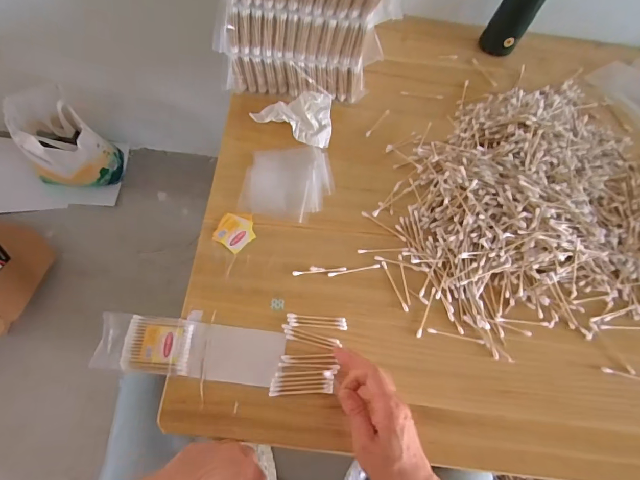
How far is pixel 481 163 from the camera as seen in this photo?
63.3cm

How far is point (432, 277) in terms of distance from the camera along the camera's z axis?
56.3 cm

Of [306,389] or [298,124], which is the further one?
[298,124]

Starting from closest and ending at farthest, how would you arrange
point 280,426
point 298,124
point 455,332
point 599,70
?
1. point 280,426
2. point 455,332
3. point 298,124
4. point 599,70

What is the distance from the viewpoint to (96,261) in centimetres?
124.4

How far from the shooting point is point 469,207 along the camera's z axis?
0.592m

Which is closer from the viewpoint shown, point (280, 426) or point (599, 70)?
point (280, 426)

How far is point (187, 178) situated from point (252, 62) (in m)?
0.781

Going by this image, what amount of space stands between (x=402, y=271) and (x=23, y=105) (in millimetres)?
1291

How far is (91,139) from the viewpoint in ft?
3.650

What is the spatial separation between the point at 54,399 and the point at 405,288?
1.285 m

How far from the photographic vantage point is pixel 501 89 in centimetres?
76.6

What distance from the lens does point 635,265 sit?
0.617m

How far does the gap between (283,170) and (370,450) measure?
0.398 m

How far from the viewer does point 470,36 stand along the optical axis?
82.1 cm

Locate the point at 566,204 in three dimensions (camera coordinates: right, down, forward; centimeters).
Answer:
(36.1, -5.3, 61.2)

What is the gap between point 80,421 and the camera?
1222mm

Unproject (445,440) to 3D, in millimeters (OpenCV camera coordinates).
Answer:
(148, 240, 481)

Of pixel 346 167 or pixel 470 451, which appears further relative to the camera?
pixel 346 167

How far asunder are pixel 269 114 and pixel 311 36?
5.19 inches

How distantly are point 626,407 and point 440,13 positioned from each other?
0.748 metres

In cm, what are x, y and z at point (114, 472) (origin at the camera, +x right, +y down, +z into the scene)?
(-24.3, 27.5, 43.6)

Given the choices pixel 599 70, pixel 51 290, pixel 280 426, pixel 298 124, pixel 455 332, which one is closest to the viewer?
pixel 280 426
